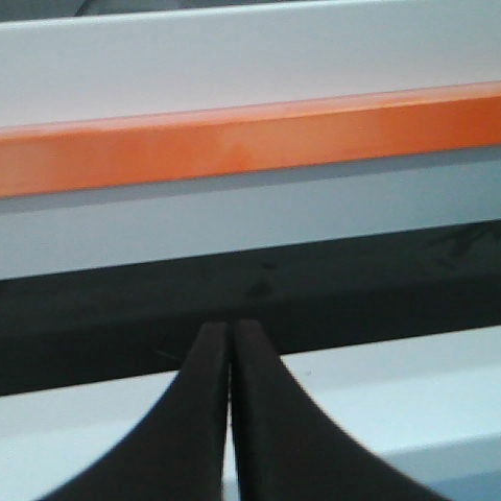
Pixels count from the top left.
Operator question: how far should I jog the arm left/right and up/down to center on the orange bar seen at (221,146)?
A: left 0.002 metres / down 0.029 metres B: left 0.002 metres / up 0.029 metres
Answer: B
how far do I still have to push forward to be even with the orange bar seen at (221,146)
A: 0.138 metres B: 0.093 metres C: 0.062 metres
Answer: B
